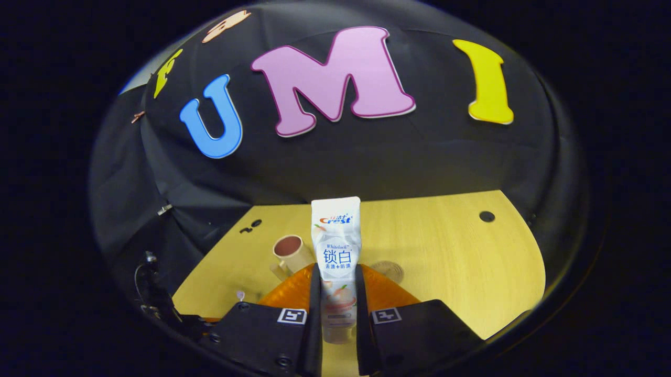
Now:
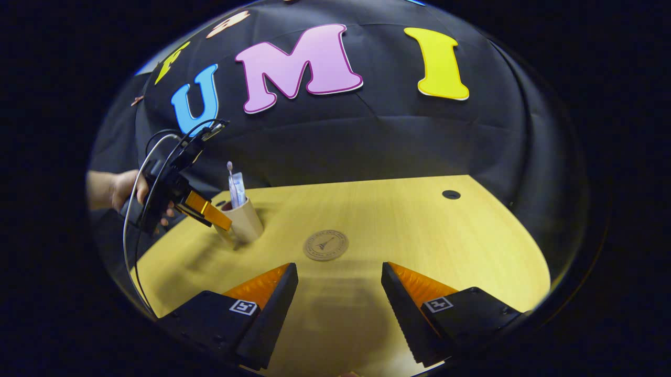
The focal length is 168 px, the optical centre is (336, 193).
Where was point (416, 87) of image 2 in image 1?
[467, 111]
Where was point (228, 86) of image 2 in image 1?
[248, 101]
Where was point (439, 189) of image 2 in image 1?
[476, 211]
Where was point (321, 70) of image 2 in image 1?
[367, 88]
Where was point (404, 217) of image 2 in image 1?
[448, 243]
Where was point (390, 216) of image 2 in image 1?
[437, 243]
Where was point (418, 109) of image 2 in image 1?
[465, 133]
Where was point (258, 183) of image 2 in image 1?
[294, 201]
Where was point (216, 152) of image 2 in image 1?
[244, 172]
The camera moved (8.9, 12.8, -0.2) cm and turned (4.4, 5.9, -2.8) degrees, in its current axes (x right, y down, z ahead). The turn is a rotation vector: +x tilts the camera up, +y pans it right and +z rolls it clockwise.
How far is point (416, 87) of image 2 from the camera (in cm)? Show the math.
Match in image 1: (467, 111)
Lens distortion: too large to triangulate
Depth by eye ≈ 33.5 cm
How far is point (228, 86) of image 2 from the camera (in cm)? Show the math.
Match in image 1: (248, 101)
Lens distortion: too large to triangulate
Depth by eye ≈ 35.7 cm
